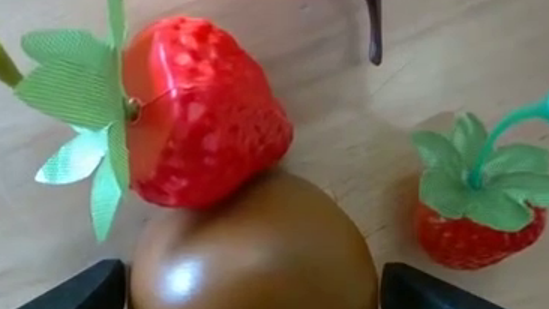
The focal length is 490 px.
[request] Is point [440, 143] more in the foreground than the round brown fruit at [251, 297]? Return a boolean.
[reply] false
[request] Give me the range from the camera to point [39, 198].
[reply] approx. 9.4cm
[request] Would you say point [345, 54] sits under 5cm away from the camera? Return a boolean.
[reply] false
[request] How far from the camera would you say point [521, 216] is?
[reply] approx. 8.8cm
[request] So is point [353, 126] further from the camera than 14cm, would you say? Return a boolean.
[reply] false
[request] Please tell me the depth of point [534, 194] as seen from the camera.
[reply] approx. 9.1cm
